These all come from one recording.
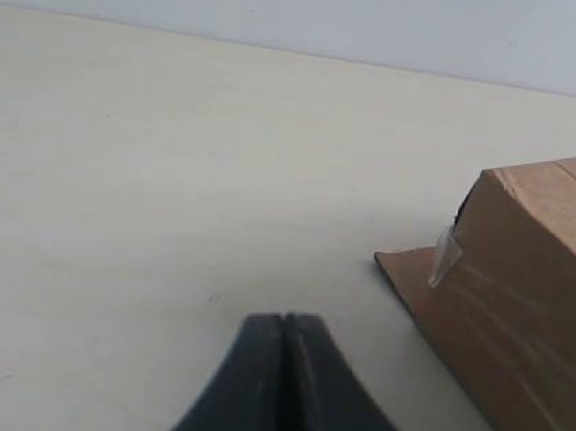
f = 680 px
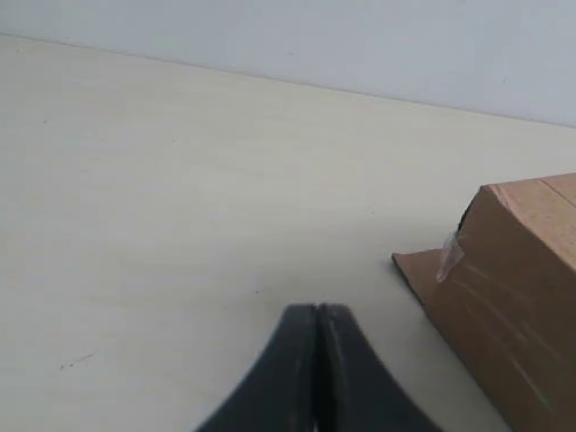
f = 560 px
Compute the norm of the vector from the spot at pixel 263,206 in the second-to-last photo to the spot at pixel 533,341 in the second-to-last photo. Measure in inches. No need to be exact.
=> 8
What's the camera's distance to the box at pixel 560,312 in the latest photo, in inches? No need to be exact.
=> 11
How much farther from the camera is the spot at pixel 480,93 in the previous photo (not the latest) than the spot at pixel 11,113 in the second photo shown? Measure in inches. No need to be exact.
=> 5
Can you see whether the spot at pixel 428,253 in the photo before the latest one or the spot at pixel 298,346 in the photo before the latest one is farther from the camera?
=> spot at pixel 428,253 in the photo before the latest one
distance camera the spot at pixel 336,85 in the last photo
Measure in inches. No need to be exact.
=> 26
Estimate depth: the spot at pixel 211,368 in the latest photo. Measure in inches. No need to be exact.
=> 13
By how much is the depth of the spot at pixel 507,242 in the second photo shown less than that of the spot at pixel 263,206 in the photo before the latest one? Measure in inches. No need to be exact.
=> 6
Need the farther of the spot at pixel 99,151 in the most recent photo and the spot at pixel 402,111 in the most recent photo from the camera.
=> spot at pixel 402,111 in the most recent photo
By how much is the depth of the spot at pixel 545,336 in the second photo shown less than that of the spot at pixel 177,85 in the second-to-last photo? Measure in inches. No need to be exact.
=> 11
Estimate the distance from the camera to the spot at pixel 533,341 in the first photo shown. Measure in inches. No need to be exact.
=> 12
